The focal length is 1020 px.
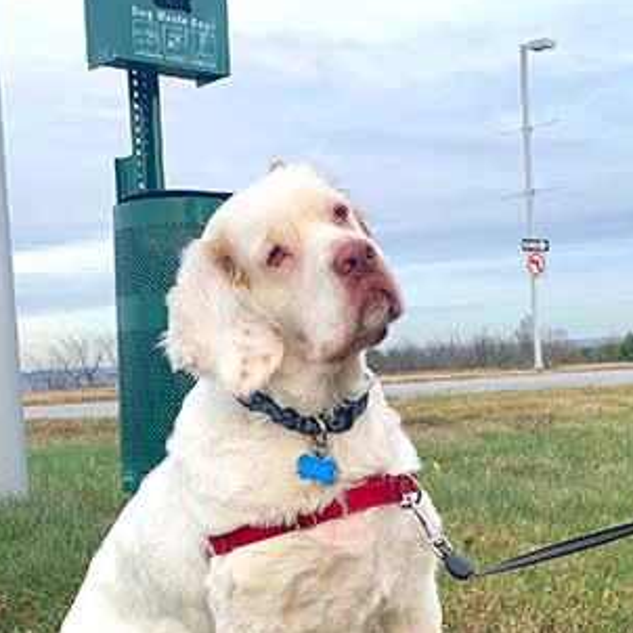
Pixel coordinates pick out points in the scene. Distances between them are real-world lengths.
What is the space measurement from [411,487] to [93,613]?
101 cm

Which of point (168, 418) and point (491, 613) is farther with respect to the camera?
point (168, 418)

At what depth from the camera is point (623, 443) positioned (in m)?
7.58

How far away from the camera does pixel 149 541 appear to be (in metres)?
2.66

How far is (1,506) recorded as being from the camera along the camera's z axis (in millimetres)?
5690

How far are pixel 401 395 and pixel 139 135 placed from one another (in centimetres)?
958

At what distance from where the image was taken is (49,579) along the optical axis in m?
4.32

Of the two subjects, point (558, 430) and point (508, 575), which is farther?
point (558, 430)

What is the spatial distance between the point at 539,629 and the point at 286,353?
5.20 ft

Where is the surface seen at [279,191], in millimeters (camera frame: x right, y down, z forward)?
(-89, -302, 2463)

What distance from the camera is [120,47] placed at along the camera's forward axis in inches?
220

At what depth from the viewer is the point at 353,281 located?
7.54 ft

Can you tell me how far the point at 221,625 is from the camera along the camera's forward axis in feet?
7.87

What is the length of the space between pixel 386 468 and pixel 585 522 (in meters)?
2.84

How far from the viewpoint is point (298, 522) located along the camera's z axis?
7.84 feet

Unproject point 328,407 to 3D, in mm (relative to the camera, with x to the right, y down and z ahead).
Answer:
(28, 222, 2510)

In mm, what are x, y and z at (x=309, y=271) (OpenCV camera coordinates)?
(-17, -105, 2359)

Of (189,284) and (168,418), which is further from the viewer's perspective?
(168,418)

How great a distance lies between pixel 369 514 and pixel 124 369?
336 centimetres

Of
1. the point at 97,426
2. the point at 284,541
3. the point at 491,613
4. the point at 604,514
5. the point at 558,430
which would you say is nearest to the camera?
the point at 284,541

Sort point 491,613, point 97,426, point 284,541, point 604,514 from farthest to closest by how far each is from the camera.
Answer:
point 97,426 > point 604,514 > point 491,613 > point 284,541

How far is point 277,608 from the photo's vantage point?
93.6 inches

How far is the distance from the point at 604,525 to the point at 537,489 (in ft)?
2.91
